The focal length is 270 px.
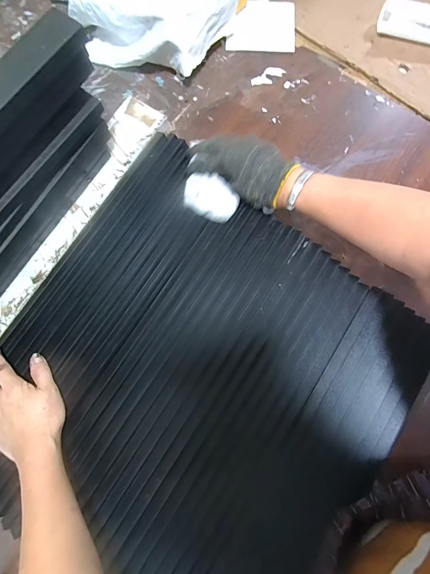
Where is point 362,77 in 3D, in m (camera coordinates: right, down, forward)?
(0.282, -0.401, 0.511)

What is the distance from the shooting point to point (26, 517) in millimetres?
284

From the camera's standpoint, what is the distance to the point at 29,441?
1.052 feet

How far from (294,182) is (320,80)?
31.0 cm

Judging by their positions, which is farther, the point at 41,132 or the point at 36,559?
the point at 41,132

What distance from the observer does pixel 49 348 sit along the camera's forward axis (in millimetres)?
384

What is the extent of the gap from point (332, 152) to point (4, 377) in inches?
24.23

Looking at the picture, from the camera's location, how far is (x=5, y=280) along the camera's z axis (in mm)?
391

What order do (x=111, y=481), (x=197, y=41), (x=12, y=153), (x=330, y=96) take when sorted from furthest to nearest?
(x=330, y=96), (x=197, y=41), (x=111, y=481), (x=12, y=153)

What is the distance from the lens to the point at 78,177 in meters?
0.40

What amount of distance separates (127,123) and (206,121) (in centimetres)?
14.1

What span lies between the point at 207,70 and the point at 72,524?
710 millimetres

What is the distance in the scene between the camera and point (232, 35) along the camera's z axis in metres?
0.51

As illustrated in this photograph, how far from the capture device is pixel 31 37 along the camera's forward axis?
0.27 metres

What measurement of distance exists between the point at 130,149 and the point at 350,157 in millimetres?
381

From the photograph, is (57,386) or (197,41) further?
(197,41)

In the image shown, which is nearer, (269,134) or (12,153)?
(12,153)

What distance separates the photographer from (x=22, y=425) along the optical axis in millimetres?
328

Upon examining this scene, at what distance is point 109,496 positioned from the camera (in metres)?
0.35

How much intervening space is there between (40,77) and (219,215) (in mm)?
245

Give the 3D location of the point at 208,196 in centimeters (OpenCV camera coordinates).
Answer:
(-0.9, -13.4, 39.6)

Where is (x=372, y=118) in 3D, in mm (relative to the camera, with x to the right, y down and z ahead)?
(288, -307, 487)

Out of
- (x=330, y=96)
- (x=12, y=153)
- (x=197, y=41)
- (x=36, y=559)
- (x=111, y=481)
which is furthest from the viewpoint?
(x=330, y=96)
